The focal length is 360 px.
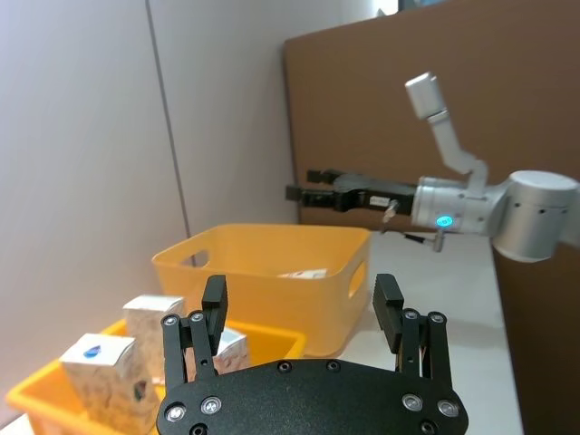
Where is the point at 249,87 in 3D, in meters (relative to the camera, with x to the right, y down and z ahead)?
(-0.089, -0.298, 0.805)

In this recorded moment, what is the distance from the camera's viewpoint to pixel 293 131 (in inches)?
38.29

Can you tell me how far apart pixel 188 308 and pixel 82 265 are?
150 mm

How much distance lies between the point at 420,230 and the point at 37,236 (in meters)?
0.776

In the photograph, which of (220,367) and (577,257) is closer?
(220,367)

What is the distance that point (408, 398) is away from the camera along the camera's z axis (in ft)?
0.403

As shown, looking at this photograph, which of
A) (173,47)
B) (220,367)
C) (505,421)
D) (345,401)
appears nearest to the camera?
(345,401)

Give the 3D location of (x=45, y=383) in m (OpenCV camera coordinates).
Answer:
(-0.247, 0.167, 0.358)

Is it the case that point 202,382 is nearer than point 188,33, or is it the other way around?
point 202,382

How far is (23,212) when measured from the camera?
0.402 meters

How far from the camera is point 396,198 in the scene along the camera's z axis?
16.00 inches

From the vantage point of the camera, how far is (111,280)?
0.506 m

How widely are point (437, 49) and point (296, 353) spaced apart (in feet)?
2.269

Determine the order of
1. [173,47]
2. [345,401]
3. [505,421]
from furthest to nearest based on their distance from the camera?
[173,47], [505,421], [345,401]

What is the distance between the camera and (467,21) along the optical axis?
0.696 metres

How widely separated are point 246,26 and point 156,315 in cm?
65.6

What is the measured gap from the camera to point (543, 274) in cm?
74.3

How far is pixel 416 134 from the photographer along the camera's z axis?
2.657 feet

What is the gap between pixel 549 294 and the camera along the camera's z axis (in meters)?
0.745

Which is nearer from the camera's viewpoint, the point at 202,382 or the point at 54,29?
the point at 202,382

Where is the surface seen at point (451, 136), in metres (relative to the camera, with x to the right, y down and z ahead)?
(0.168, -0.086, 0.366)

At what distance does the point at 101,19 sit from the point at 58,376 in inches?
17.79

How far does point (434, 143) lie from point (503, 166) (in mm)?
147
